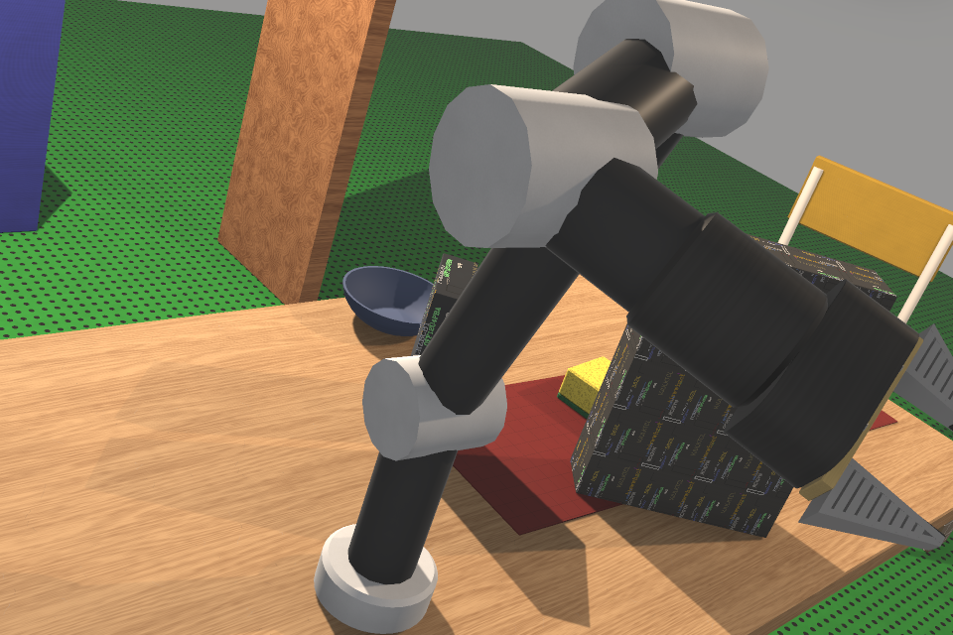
Distance of the point at [891, 217] relative to the bowl located at [387, 299]? Answer in centimeters. Just the number.
202.3

Farther one, the point at [679, 380] or the point at [891, 217]?
point at [891, 217]

Distance of the point at [824, 632] relative to the point at [392, 502]? Answer in centimeters. Just the number.
199.8

In this image, which is closer: the point at [824, 632] or the bowl located at [387, 299]?
bowl located at [387, 299]

